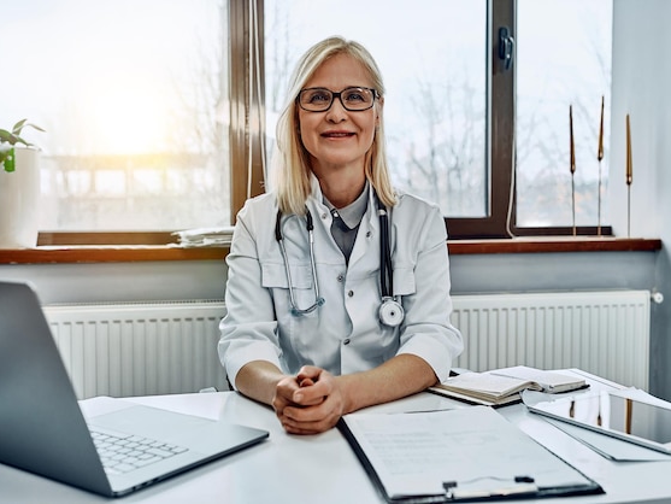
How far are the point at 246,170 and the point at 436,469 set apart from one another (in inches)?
61.1

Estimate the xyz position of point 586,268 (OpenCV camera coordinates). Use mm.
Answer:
(856, 56, 2244)

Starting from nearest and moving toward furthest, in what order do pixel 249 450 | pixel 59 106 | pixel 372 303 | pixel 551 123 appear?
pixel 249 450, pixel 372 303, pixel 59 106, pixel 551 123

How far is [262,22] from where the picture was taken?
2.16 metres

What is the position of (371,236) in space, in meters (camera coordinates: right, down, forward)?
(0.08, -0.03, 1.47)

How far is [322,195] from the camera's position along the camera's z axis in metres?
1.55

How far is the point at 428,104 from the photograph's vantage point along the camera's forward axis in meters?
2.34

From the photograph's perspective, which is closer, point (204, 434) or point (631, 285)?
point (204, 434)

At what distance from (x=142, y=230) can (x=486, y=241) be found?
43.8 inches

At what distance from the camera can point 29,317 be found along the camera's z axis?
0.64 meters

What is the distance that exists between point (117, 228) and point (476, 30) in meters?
1.44

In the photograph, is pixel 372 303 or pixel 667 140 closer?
pixel 372 303

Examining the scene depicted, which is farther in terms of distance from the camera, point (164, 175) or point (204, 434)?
point (164, 175)

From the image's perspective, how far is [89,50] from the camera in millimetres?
2090

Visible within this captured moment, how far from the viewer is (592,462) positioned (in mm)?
826

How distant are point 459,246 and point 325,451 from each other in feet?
4.33

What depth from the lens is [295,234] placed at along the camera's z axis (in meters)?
1.49

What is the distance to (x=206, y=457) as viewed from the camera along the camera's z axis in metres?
0.82

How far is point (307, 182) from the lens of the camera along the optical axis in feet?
5.18

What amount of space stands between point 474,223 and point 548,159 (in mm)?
396

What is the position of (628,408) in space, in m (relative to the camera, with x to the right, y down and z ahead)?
(0.47, 0.25, 1.05)

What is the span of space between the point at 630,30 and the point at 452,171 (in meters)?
0.81

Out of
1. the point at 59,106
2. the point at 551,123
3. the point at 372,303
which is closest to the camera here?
the point at 372,303
